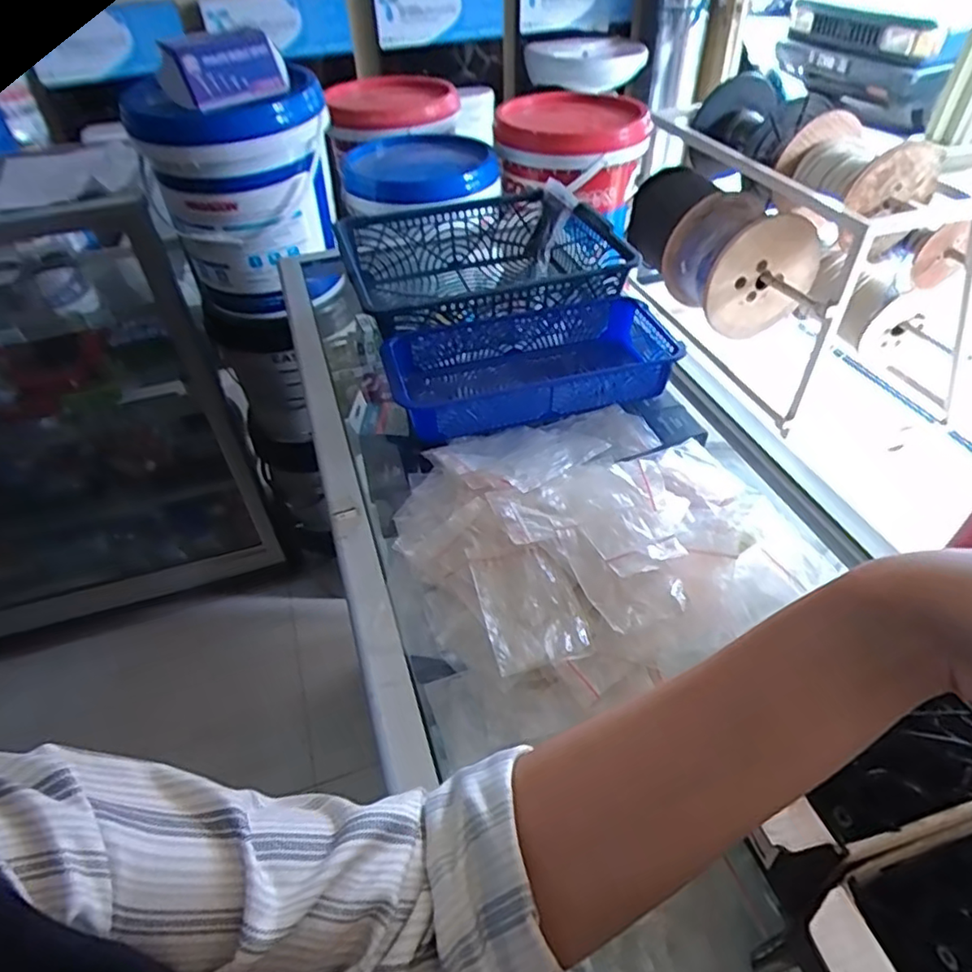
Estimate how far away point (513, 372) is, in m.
0.565
